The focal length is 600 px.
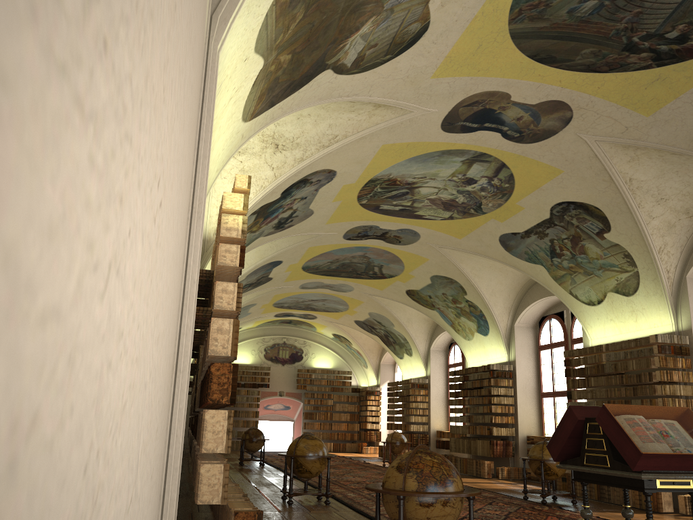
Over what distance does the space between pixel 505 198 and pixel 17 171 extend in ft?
50.8

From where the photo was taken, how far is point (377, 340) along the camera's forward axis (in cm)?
3274

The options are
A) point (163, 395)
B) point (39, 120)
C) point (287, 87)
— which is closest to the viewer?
point (39, 120)

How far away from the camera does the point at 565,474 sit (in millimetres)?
15842

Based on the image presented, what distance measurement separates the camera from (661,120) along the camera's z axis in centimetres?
1084

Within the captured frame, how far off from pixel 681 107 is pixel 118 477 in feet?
38.3

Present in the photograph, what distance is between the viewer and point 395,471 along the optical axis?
6485 mm

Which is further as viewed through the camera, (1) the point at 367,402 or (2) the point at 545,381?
(1) the point at 367,402

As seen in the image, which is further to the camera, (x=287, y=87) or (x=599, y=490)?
(x=599, y=490)

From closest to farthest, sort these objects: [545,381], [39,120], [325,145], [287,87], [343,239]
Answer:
[39,120] → [287,87] → [325,145] → [343,239] → [545,381]

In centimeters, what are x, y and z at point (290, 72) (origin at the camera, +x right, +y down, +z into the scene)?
(-66, -237, 712)

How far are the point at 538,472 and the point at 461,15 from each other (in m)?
10.5

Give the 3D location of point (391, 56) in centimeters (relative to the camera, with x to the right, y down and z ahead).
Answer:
(65, -312, 868)

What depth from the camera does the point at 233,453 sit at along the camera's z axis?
30.5 m

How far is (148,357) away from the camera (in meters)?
1.49

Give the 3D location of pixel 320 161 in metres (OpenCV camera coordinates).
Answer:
(-0.52, -2.19, 11.88)

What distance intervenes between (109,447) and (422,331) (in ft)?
92.5

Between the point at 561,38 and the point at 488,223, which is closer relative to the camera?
the point at 561,38

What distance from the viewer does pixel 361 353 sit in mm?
36595

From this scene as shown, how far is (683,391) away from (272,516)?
9394mm

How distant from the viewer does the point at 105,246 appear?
0.66 m

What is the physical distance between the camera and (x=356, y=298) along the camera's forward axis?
27.8 metres

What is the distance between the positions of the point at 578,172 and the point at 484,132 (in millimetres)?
2519
